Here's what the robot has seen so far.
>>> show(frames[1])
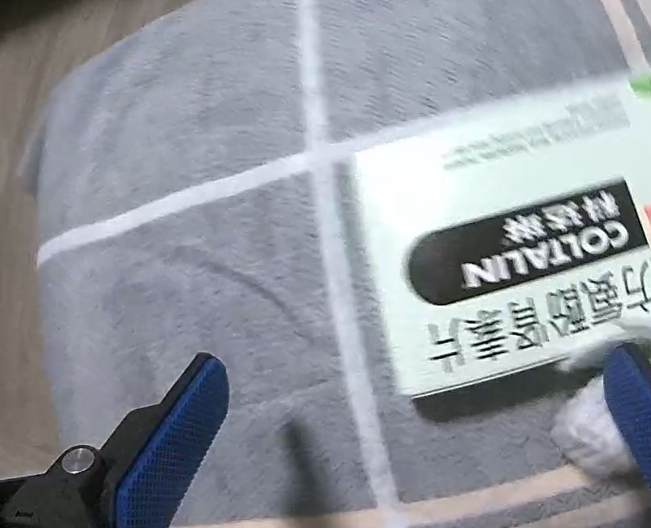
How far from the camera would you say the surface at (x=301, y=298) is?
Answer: 15.3 cm.
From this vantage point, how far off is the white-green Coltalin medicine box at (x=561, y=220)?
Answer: 11.5 cm.
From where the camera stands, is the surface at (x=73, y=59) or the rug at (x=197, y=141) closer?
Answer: The rug at (x=197, y=141).
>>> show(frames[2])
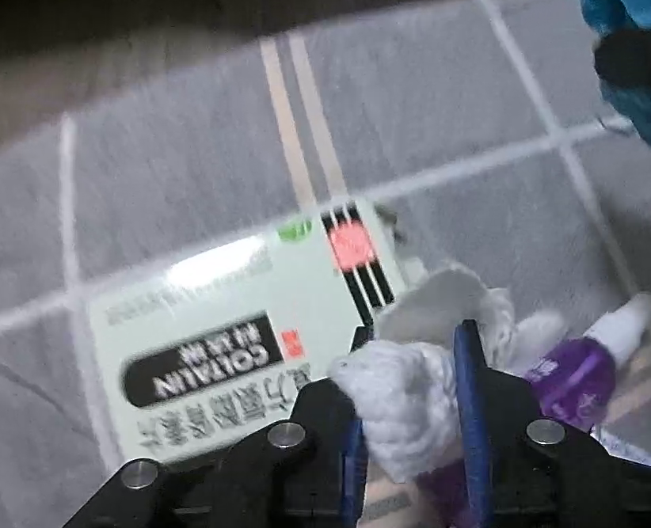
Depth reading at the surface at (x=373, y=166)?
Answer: 21.9 cm.
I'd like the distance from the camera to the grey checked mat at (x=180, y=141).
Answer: 22.4 cm.
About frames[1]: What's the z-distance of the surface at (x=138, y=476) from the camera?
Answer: 7.7 cm.
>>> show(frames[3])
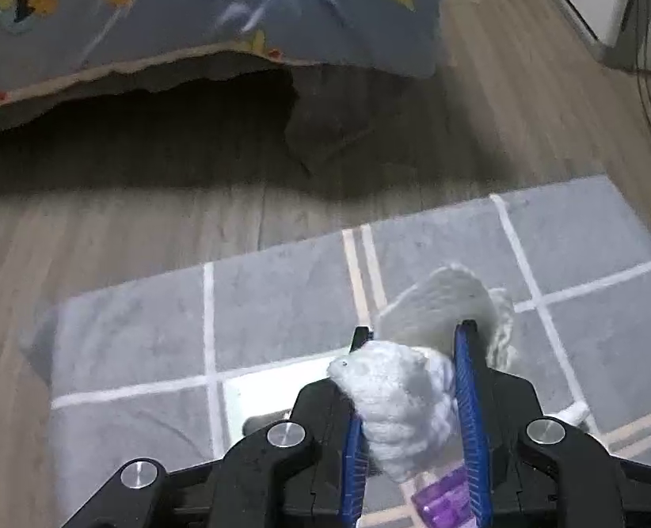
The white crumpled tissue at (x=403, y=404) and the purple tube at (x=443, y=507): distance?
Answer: 19.3 cm.
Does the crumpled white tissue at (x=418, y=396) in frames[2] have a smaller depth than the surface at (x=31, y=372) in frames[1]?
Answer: Yes.
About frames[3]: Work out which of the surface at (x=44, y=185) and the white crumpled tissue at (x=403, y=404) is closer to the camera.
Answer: The white crumpled tissue at (x=403, y=404).
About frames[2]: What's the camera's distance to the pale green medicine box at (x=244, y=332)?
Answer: 17.9 cm.
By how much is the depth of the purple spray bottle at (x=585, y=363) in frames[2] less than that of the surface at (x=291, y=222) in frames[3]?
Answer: 54.6 cm.
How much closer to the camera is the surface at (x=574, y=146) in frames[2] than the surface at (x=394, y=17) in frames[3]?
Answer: 34.8 cm.
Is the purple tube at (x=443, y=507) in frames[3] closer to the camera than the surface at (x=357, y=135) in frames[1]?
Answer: No.
